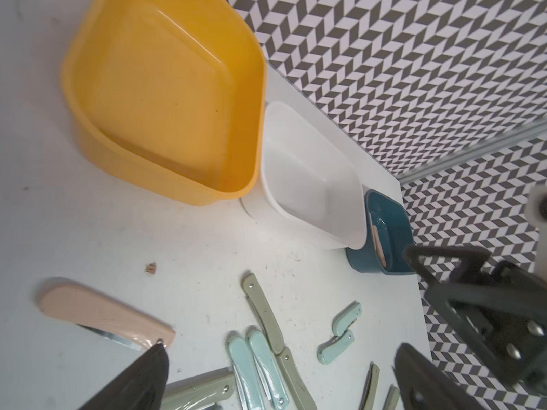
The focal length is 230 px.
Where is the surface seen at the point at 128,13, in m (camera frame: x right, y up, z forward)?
(-0.162, 0.199, 0.270)

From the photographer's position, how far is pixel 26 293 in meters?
0.162

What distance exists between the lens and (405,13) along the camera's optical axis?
0.426m

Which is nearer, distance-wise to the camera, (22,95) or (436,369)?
(436,369)

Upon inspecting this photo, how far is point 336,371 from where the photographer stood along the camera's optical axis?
360 mm

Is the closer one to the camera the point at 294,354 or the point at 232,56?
the point at 294,354

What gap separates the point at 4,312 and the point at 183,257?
0.129 m

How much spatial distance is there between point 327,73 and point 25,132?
504 mm

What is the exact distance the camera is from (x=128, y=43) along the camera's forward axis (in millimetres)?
266

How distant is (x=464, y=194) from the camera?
767 millimetres

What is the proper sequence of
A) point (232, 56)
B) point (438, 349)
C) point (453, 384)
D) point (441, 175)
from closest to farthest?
point (453, 384) → point (232, 56) → point (438, 349) → point (441, 175)

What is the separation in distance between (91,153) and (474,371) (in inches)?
38.74

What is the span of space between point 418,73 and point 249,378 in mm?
636

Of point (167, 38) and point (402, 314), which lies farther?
point (402, 314)

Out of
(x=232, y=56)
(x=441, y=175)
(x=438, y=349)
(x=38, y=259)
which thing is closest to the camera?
(x=38, y=259)

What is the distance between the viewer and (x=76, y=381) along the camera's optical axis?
165mm

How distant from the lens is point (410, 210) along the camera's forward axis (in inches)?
34.81

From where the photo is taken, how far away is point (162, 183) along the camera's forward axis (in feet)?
0.689

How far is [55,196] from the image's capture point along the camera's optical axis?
0.189m

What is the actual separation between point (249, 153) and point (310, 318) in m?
0.251

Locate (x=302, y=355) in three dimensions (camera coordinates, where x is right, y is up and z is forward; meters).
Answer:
(0.042, -0.204, 0.321)

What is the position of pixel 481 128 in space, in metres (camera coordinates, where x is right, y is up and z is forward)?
(0.607, 0.209, 0.691)

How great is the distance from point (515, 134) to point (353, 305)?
719 millimetres
